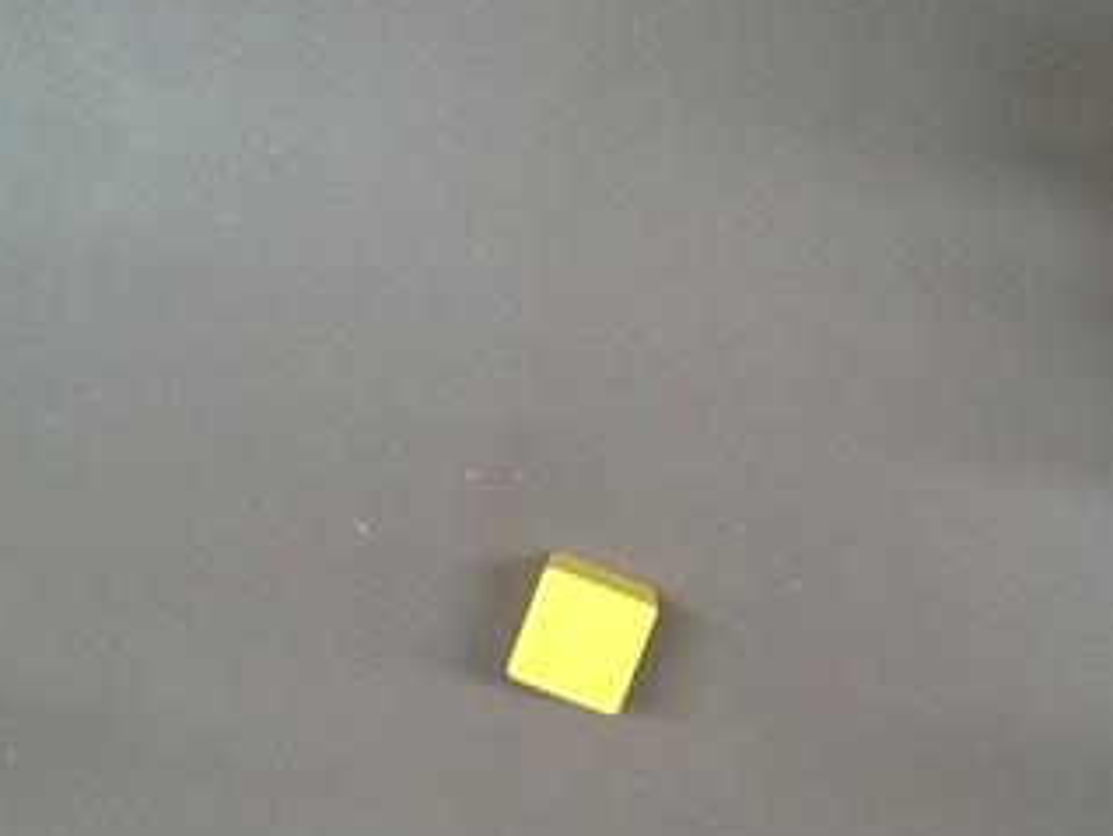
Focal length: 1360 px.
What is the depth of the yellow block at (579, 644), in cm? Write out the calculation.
Actual span ≈ 5.5 cm
Edges: (561, 694), (608, 570)
Span in pixels = √((608 - 561)² + (694 - 570)²) = 133 px
Depth = focal length × actual span / span in pixels = 1360 × 5.5 / 133 = 56.2 cm
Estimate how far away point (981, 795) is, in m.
0.618
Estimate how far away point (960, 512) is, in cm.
59.9
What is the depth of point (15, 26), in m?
0.566
